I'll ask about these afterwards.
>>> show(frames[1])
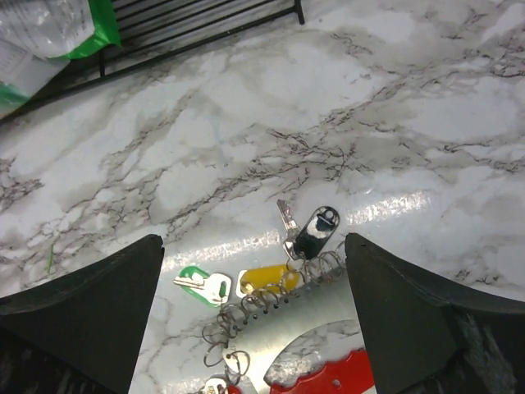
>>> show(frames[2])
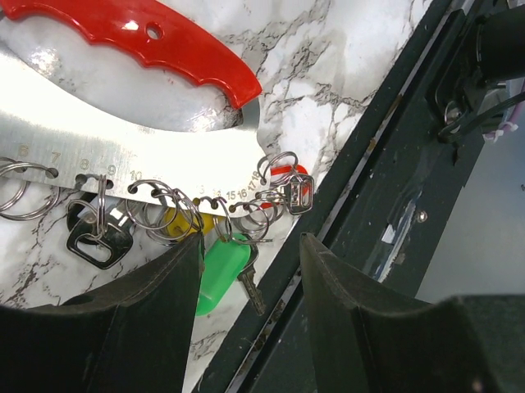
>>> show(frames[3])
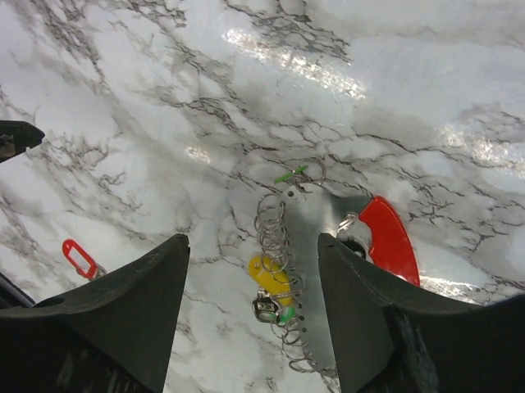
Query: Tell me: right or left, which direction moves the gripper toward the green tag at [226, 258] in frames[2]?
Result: left
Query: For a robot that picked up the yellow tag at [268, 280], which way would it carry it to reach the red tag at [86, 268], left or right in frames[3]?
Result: left
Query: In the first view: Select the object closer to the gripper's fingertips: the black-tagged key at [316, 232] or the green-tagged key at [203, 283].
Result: black-tagged key
